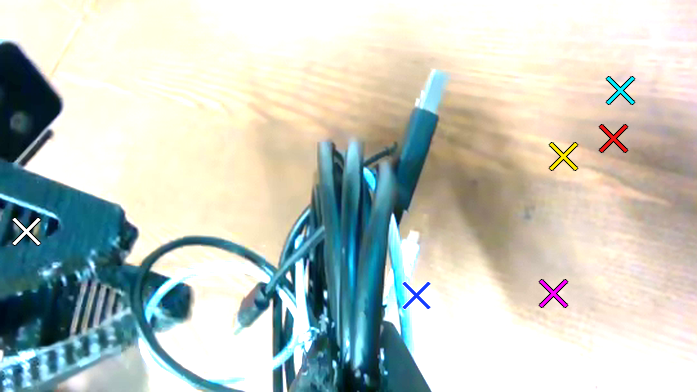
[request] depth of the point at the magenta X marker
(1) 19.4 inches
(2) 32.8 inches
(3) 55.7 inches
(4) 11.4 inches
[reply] 4
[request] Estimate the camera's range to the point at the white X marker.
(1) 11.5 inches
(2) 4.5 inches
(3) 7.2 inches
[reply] 2
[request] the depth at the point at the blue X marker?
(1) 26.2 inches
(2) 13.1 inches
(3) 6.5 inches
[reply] 2
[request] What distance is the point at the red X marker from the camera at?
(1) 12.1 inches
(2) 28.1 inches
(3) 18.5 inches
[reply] 1
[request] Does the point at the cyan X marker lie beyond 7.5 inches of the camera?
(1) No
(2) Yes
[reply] 2
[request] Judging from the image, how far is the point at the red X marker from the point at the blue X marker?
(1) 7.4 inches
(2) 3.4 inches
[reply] 1
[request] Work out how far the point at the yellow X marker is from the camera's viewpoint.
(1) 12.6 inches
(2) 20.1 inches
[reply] 1
